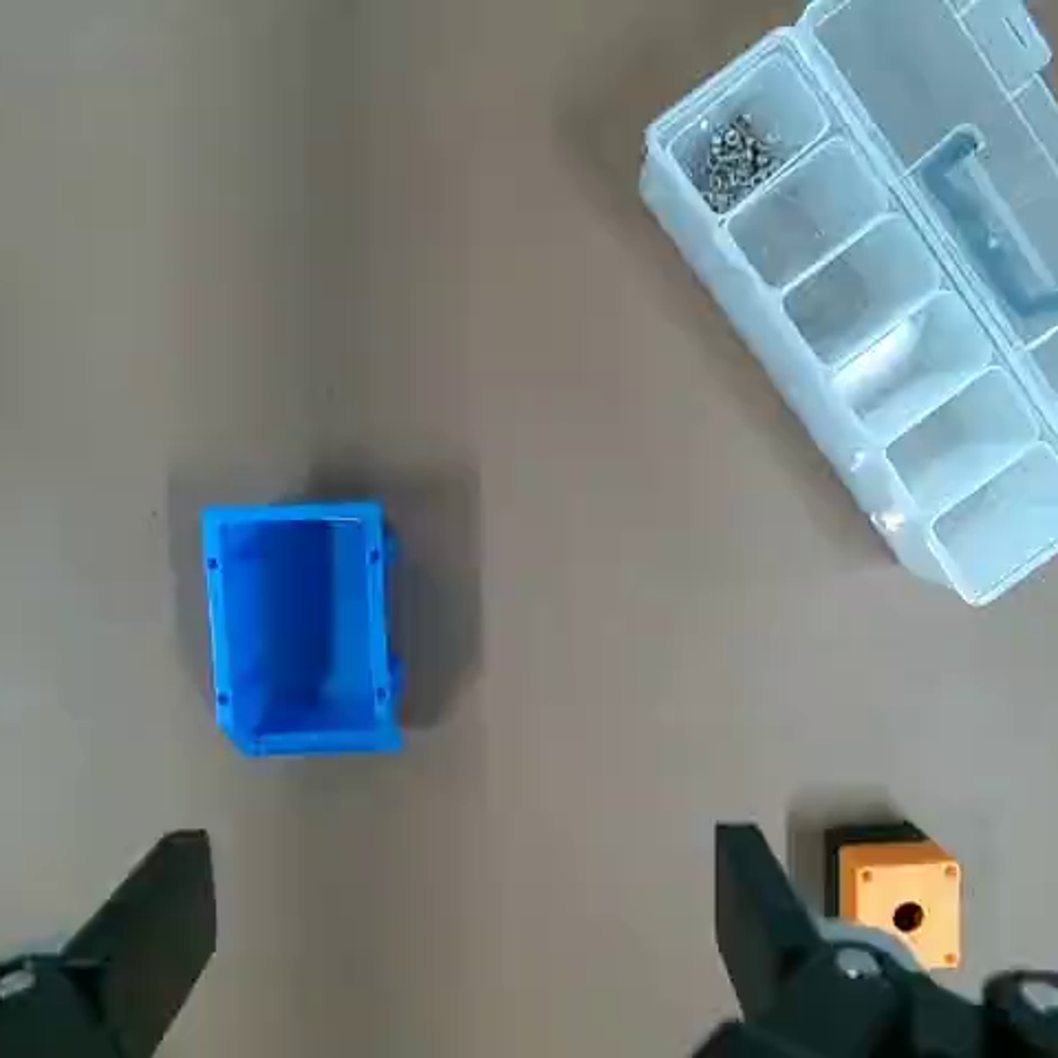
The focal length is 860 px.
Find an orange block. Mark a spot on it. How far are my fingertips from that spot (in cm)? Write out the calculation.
Where the fingertips would meet: pixel (471, 831), depth ~ 15.6 cm
Orange block: pixel (900, 887), depth ~ 57.8 cm
Ahead = object depth - fingertip depth = 57.8 - 15.6 = 42.2 cm
Right of the fingertips ~ 26.9 cm
Down from the fingertips ~ 18.7 cm
Distance = sqrt(ahead**2 + right**2 + down**2) = sqrt(42.2**2 + 26.9**2 + 18.7**2) = 53.4 cm
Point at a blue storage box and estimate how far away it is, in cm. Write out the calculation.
Position in the image: (298, 571)
Edge pixels: (213, 634), (386, 624)
Apparent span = sqrt((386 - 213)**2 + (634 - 624)**2) = 173 px
Physical span ~ 11.2 cm
Distance from the camera = focal length * physical span / apparent span = 860 * 11.2 / 173 = 55.7 cm
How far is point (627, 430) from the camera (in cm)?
60.9
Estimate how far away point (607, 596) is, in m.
0.621
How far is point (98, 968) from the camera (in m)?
0.106
